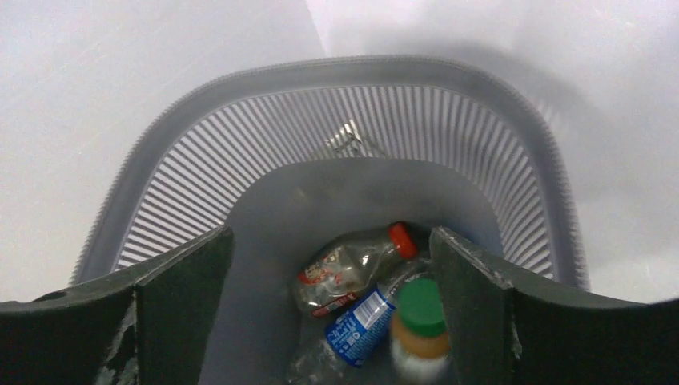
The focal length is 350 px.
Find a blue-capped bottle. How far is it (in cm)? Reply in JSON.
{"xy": [340, 349], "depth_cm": 35.6}
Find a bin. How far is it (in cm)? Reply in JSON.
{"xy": [307, 151], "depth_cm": 28.8}
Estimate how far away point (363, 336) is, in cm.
35.5
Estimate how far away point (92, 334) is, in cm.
6.8
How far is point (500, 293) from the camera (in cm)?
8.3
